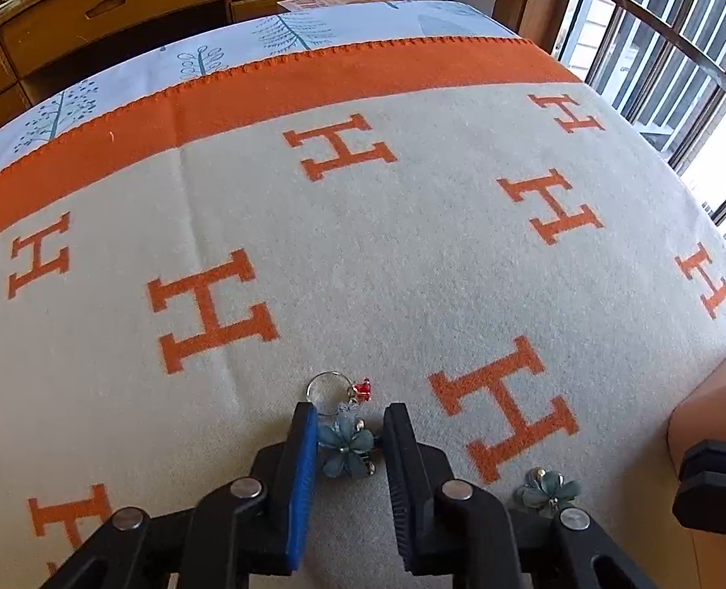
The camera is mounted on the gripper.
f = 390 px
Prompt: I want to know how far the H-patterned blanket at (x=410, y=244) is from the camera.
Response: 163 mm.

Prompt: How far is the red stone at (x=363, y=390) from the H-patterned blanket at (x=410, y=244)?
Response: 66 mm.

Prompt: Report the point-to-point distance between the point at (x=538, y=110) and the point at (x=314, y=383).
Response: 231 mm.

Prompt: The point at (x=133, y=108) or the red stone at (x=363, y=390): which one is nearer the camera?
Response: The red stone at (x=363, y=390).

Prompt: Tell which is farther away: the point at (x=413, y=456) or the point at (x=356, y=101).
Response: The point at (x=356, y=101).

Prompt: How distant is the point at (x=557, y=475) from the point at (x=413, y=456)?
Response: 67 mm.

Prompt: i need the depth for the point at (x=538, y=110)
Response: 227 mm.

Prompt: Now find how far the point at (x=392, y=454) is from the point at (x=133, y=108).
Response: 264 mm.

